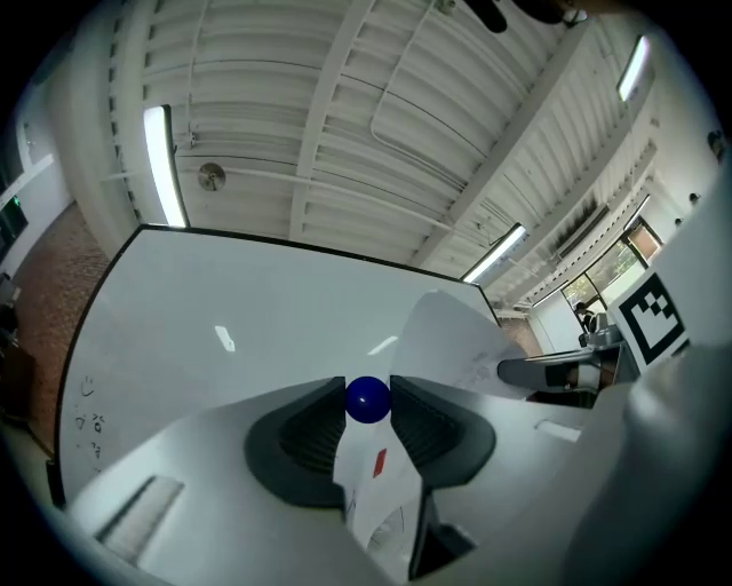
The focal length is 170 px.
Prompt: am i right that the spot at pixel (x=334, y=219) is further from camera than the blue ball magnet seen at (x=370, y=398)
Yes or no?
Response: Yes.

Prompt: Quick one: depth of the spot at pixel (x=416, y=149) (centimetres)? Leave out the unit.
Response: 114.1

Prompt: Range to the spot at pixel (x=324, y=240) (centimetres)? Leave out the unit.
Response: 181.9

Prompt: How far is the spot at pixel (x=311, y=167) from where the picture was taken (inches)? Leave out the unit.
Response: 41.2

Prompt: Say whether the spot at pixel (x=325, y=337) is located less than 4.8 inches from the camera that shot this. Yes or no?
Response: No.

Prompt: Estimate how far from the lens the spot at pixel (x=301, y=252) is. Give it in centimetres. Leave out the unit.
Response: 38.7

